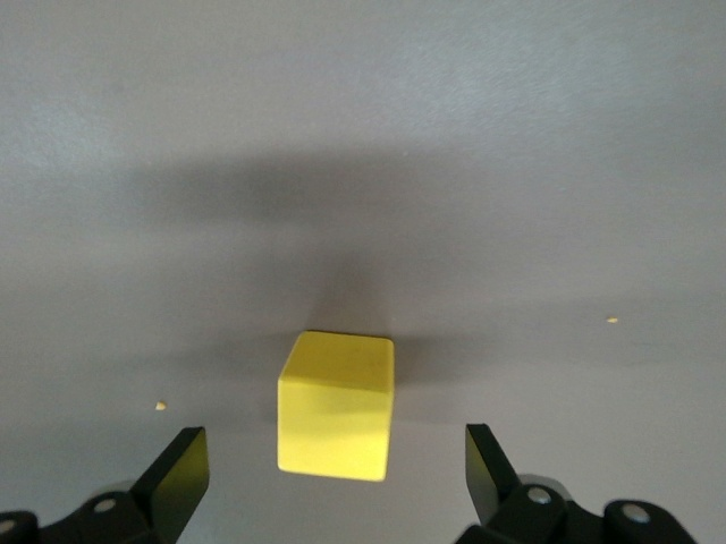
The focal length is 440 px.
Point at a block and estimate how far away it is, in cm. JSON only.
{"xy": [337, 397], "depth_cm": 19.1}
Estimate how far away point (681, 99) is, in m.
0.185
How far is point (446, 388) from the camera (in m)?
0.239
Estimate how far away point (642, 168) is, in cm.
19.5
